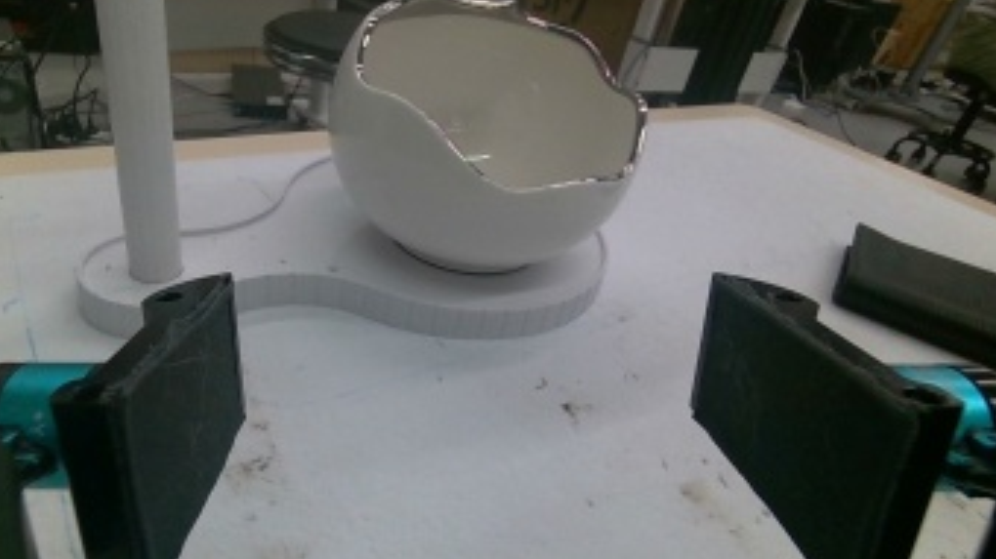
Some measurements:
Query: Any idea how far the black leather case located at (950, 294) is from the upright white post located at (136, 118)? I need it in centimeters. Digits only.
Result: 40.7
Query: Ignore everything else; how wide is the broken eggshell? I need it in centimeters. Digits only.
Result: 12.5
Query: What's the length of the vector from the broken eggshell located at (481, 133) to the flat white stand located at (449, 305)? I need it in centimeters. Digits only.
Result: 11.8
